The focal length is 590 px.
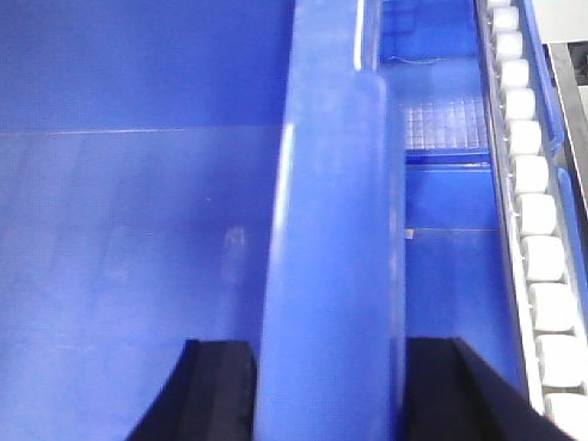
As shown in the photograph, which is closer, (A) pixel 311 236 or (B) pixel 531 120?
(A) pixel 311 236

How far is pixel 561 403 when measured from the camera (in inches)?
12.98

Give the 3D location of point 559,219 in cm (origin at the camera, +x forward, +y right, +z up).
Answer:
(39.9, 18.2, 0.1)

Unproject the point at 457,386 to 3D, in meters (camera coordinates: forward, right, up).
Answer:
(0.096, 0.027, -0.027)

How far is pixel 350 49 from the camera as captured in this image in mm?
123

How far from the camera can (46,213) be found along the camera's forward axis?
1.053ft

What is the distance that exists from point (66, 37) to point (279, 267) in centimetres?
21.7

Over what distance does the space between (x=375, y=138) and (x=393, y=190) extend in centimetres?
1.1

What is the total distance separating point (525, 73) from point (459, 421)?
46.3 cm

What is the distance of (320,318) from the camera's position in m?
0.093

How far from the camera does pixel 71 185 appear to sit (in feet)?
1.066

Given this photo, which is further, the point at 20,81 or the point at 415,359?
the point at 20,81

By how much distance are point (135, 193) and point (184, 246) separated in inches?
1.74

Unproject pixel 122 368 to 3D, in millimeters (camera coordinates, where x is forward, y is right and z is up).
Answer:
(274, -79, -68)

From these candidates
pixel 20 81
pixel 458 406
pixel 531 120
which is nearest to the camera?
pixel 458 406

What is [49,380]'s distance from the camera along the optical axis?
27.9cm

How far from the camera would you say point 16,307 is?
300 millimetres

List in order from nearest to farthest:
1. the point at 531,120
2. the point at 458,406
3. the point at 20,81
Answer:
the point at 458,406, the point at 20,81, the point at 531,120

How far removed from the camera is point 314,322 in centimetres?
9.3

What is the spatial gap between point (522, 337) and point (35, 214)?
0.291 metres

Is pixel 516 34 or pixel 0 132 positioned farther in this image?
pixel 516 34

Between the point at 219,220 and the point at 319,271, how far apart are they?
211 mm

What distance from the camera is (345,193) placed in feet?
0.335
